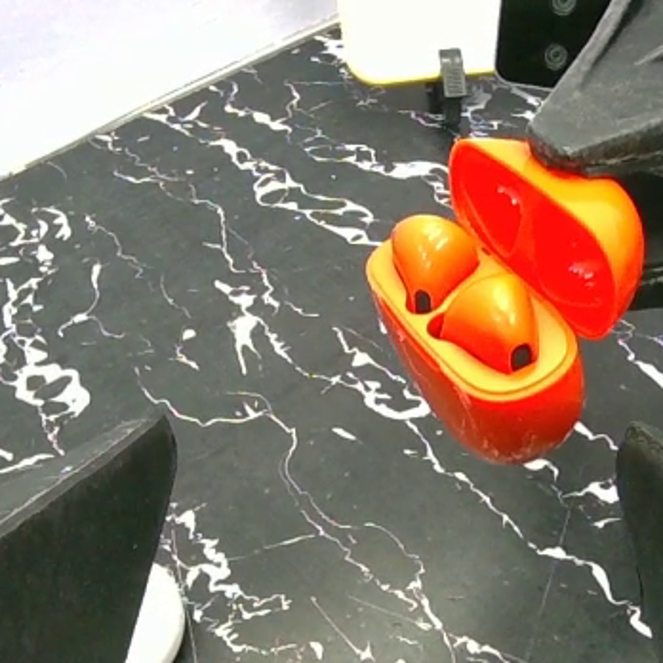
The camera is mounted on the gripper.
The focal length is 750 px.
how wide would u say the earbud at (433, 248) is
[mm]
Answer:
about 14 millimeters
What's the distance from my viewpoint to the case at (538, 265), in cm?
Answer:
about 12.2 centimeters
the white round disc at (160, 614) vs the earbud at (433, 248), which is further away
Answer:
the white round disc
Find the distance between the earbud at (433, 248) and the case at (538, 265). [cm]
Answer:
about 1.7 centimeters
